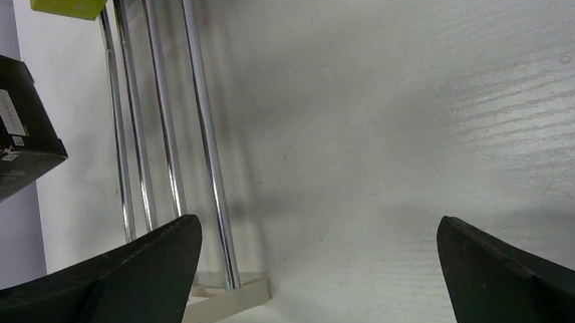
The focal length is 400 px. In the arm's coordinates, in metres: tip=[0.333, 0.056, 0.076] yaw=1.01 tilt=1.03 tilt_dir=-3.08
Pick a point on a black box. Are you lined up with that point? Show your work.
Black box: at (25, 129)
Going straight down, the gripper lands at: (410, 195)
Gap right in the picture ≈ -0.268 m
Gap up in the picture ≈ 0.032 m
Picture right, in the arm's axes = (cos(yaw), sin(yaw)) = (cos(1.01), sin(1.01)) = (0.532, 0.847)
Picture up, in the arm's axes = (-sin(yaw), cos(yaw)) = (-0.847, 0.532)
Move = gap right · picture right + gap up · picture up = -0.268 · (0.532, 0.847) + 0.032 · (-0.847, 0.532) = (-0.170, -0.210) m
Goal = tip + move = (0.333, 0.056) + (-0.170, -0.210) = (0.163, -0.154) m
Distance to move = √((-0.170)² + (-0.210)²) = 0.270 m
Lined up (within 0.02 m)? 0.270 ≥ 0.02, so no
